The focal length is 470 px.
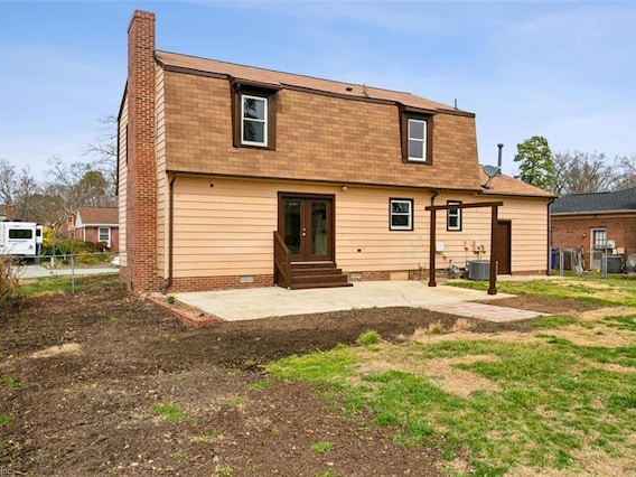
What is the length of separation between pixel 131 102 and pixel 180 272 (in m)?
5.10

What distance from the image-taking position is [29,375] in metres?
5.34

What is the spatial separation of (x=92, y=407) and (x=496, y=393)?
370cm

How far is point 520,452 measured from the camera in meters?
3.22

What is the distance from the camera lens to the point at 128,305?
10.9 m

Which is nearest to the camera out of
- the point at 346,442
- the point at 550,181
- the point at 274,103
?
the point at 346,442

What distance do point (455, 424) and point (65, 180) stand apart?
175 feet

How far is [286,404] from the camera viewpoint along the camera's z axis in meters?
4.26

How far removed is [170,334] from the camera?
7.54 m

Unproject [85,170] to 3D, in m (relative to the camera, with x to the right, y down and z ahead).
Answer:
(-23.49, -6.86, 48.63)

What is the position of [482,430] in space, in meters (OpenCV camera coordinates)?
(1.26, 1.47, 3.58)

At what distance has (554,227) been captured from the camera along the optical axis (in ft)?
91.9

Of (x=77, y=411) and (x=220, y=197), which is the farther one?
(x=220, y=197)

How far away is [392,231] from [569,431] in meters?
11.7

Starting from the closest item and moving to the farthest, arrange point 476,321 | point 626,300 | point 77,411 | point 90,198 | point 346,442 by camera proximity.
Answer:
point 346,442 → point 77,411 → point 476,321 → point 626,300 → point 90,198

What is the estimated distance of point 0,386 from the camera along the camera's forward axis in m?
4.94

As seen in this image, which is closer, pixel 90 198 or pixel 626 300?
pixel 626 300

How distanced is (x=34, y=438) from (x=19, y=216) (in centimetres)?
6459

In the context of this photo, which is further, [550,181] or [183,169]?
[550,181]

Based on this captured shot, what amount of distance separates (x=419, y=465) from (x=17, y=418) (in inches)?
132

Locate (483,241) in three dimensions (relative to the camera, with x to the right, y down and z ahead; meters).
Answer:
(5.97, 0.10, 16.90)

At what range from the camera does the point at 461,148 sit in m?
16.3

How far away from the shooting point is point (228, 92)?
12870 mm
